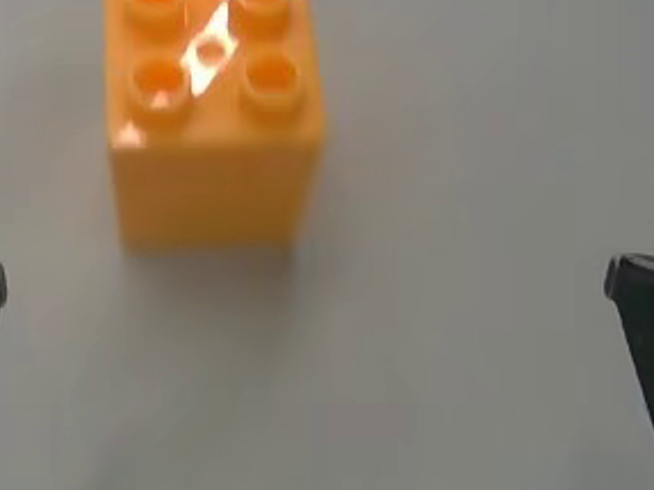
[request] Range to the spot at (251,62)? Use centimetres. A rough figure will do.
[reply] Roughly 12 cm.
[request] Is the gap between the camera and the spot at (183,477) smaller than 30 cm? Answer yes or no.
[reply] Yes.
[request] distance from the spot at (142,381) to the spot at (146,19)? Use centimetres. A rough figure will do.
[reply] Roughly 5 cm.
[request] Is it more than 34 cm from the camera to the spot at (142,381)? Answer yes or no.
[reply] No.
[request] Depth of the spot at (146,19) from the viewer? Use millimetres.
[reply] Roughly 123 mm.
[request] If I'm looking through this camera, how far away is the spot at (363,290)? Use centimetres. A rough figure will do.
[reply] Roughly 15 cm.
